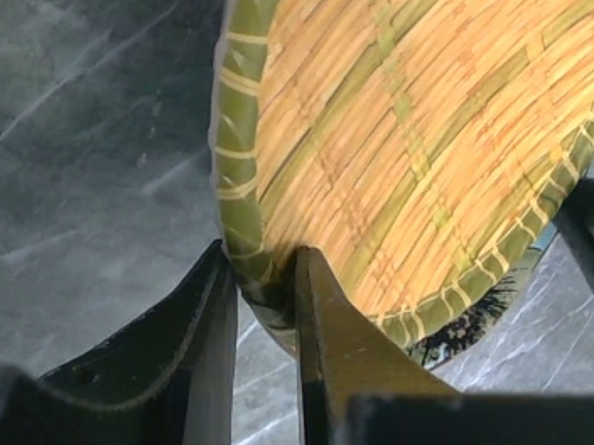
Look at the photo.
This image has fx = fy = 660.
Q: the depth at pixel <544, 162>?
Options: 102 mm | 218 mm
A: 218 mm
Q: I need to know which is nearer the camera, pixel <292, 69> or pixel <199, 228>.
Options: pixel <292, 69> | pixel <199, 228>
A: pixel <292, 69>
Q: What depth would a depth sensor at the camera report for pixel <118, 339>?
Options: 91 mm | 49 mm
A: 91 mm
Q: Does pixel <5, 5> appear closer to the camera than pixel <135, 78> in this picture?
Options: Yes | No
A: Yes
